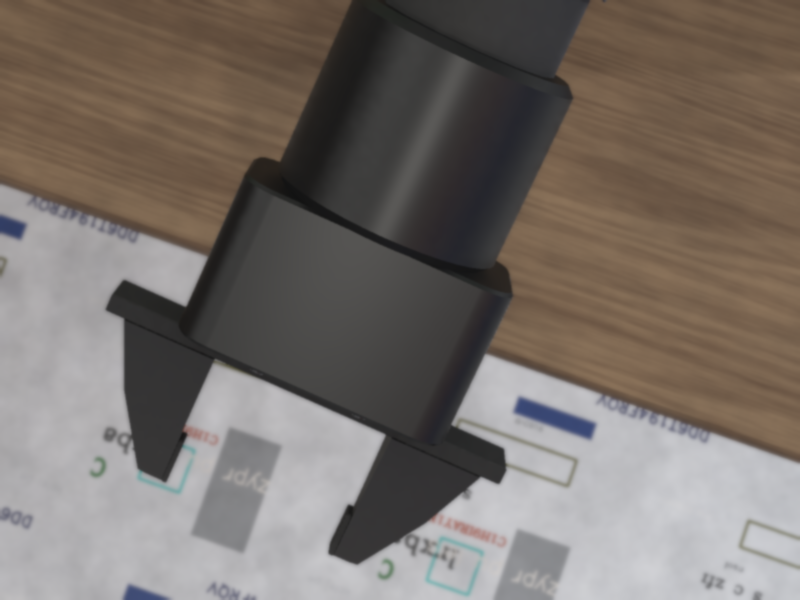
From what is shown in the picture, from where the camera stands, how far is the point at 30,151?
1.01 metres

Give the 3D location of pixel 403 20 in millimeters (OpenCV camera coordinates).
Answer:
(1, -80, 555)

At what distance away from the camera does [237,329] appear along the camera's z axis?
578 mm

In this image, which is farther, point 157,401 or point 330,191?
point 157,401

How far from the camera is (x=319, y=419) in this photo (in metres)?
1.79

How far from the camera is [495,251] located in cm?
58.4

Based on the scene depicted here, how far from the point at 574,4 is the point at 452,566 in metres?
1.25

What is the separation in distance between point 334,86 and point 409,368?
87mm

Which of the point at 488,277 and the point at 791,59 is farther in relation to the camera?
the point at 791,59

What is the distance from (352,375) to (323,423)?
1.21 m

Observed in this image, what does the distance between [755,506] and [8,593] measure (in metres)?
0.69

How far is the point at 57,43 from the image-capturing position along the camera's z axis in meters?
1.02

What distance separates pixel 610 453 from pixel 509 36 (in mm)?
1258

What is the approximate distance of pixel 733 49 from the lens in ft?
3.34

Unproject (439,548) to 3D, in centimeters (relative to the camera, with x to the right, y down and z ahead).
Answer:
(3.6, 22.7, 177.4)

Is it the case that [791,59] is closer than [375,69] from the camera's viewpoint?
No

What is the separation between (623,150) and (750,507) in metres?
0.84

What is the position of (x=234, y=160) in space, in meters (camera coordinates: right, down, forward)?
(-0.086, -0.073, 1.011)

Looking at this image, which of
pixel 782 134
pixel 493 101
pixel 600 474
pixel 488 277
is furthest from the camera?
pixel 600 474

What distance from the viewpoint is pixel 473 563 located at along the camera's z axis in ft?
5.82

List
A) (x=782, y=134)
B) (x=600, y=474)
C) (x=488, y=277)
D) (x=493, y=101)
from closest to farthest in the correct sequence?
(x=493, y=101) < (x=488, y=277) < (x=782, y=134) < (x=600, y=474)

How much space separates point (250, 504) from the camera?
177.8 cm

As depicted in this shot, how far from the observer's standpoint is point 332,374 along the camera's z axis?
580 mm
